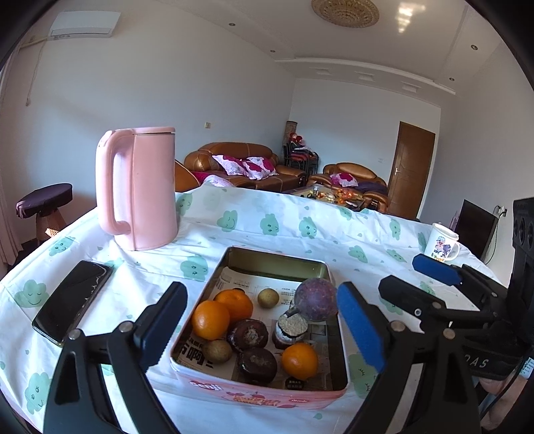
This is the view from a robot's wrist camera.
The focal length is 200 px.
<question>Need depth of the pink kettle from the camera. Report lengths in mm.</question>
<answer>About 286 millimetres from the camera.</answer>
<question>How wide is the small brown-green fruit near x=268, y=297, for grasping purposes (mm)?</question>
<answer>About 27 millimetres across.</answer>
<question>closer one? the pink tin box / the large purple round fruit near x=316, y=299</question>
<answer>Going with the pink tin box.</answer>
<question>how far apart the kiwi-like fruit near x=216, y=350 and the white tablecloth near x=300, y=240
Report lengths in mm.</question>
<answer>Approximately 323 millimetres.</answer>
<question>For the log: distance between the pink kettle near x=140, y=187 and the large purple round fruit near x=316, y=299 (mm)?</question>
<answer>Approximately 301 millimetres.</answer>
